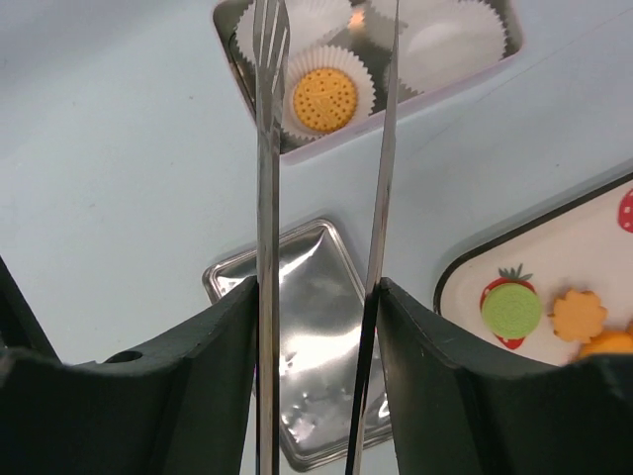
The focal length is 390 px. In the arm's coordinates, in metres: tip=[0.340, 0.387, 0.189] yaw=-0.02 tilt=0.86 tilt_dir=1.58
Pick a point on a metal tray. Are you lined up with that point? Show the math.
Metal tray: pixel (319, 282)
Where the gripper would land if lowered vertically: (328, 254)
Offset right in the picture ≈ -0.007 m
Offset up in the picture ≈ -0.023 m
Picture right, in the arm's axes = (cos(yaw), sin(yaw)) = (cos(-0.02), sin(-0.02)) = (1.000, -0.020)
Picture up, in the arm's axes = (-sin(yaw), cos(yaw)) = (0.020, 1.000)
Move = offset right · picture right + offset up · picture up = -0.007 · (1.000, -0.020) + (-0.023) · (0.020, 1.000) = (-0.007, -0.023) m
Target = tip + move = (0.340, 0.387) + (-0.007, -0.023) = (0.333, 0.364) m
Distance to move = √((-0.007)² + (-0.023)²) = 0.024 m
Lined up (within 0.02 m)? 0.024 ≥ 0.02, so no
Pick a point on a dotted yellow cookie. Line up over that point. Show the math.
Dotted yellow cookie: pixel (326, 98)
Where the gripper would land if lowered vertically: (328, 254)
Offset right in the picture ≈ 0.001 m
Offset up in the picture ≈ 0.120 m
Picture right, in the arm's axes = (cos(yaw), sin(yaw)) = (cos(-0.02), sin(-0.02)) = (1.000, -0.020)
Picture up, in the arm's axes = (-sin(yaw), cos(yaw)) = (0.020, 1.000)
Move = offset right · picture right + offset up · picture up = 0.001 · (1.000, -0.020) + 0.120 · (0.020, 1.000) = (0.003, 0.120) m
Target = tip + move = (0.340, 0.387) + (0.003, 0.120) = (0.343, 0.507) m
Distance to move = √(0.003² + 0.120²) = 0.120 m
Lined up to begin with (within 0.02 m)? 0.120 ≥ 0.02, so no
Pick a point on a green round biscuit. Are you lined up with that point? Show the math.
Green round biscuit: pixel (510, 309)
Where the gripper would land if lowered vertically: (328, 254)
Offset right in the picture ≈ 0.147 m
Offset up in the picture ≈ -0.044 m
Picture right, in the arm's axes = (cos(yaw), sin(yaw)) = (cos(-0.02), sin(-0.02)) = (1.000, -0.020)
Picture up, in the arm's axes = (-sin(yaw), cos(yaw)) = (0.020, 1.000)
Move = offset right · picture right + offset up · picture up = 0.147 · (1.000, -0.020) + (-0.044) · (0.020, 1.000) = (0.146, -0.047) m
Target = tip + move = (0.340, 0.387) + (0.146, -0.047) = (0.486, 0.340) m
Distance to move = √(0.146² + (-0.047)²) = 0.153 m
Lined up (within 0.02 m)? 0.153 ≥ 0.02, so no
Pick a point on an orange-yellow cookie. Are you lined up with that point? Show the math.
Orange-yellow cookie: pixel (577, 316)
Where the gripper would land if lowered vertically: (328, 254)
Offset right in the picture ≈ 0.195 m
Offset up in the picture ≈ -0.048 m
Picture right, in the arm's axes = (cos(yaw), sin(yaw)) = (cos(-0.02), sin(-0.02)) = (1.000, -0.020)
Picture up, in the arm's axes = (-sin(yaw), cos(yaw)) = (0.020, 1.000)
Move = offset right · picture right + offset up · picture up = 0.195 · (1.000, -0.020) + (-0.048) · (0.020, 1.000) = (0.194, -0.052) m
Target = tip + move = (0.340, 0.387) + (0.194, -0.052) = (0.534, 0.335) m
Distance to move = √(0.194² + (-0.052)²) = 0.201 m
Lined up (within 0.02 m)? 0.201 ≥ 0.02, so no
